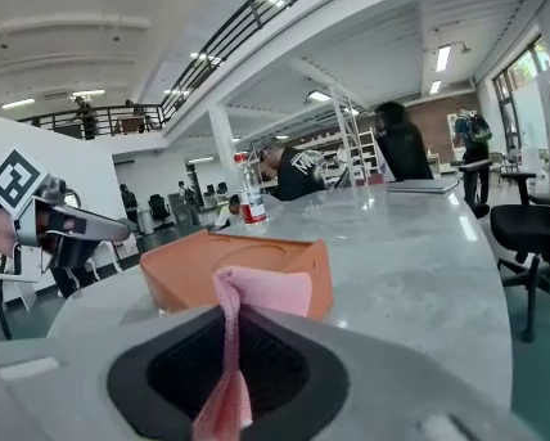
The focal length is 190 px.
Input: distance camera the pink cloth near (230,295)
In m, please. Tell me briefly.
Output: Depth: 0.10 m.
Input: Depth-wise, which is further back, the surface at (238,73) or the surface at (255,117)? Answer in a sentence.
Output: The surface at (255,117) is the farther one.
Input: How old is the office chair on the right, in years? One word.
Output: Unknown
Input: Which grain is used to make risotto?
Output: Short-grain rice, such as arborio
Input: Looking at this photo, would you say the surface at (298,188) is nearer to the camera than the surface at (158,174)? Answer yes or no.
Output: Yes.
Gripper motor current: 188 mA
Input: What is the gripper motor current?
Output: 188 mA
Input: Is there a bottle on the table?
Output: Yes, a bottle is standing on the table.
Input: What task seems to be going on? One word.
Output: Tidying
